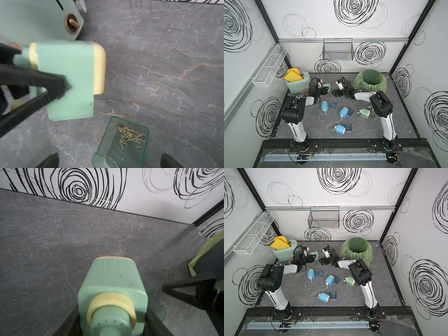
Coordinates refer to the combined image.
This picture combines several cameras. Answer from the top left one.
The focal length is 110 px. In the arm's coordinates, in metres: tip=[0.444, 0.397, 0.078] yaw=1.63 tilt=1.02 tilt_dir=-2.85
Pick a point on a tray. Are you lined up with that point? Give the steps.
Tray: pixel (107, 147)
Where the gripper would land if lowered vertically: (126, 161)
Error right in the image ≈ -0.027 m
Error up in the image ≈ 0.017 m
Image right, in the arm's axes = (cos(yaw), sin(yaw)) = (cos(1.63), sin(1.63)) = (-0.059, 0.998)
Image up, in the arm's axes = (-sin(yaw), cos(yaw)) = (-0.998, -0.059)
Move = error right * image right + error up * image up = -0.027 * (-0.059, 0.998) + 0.017 * (-0.998, -0.059) = (-0.015, -0.028) m
New position = tip + move = (0.444, 0.397) + (-0.015, -0.028) = (0.429, 0.369) m
Length of the move = sqrt((-0.015)^2 + (-0.028)^2) = 0.032 m
Lined up (within 0.02 m)? 0.032 >= 0.02, so no
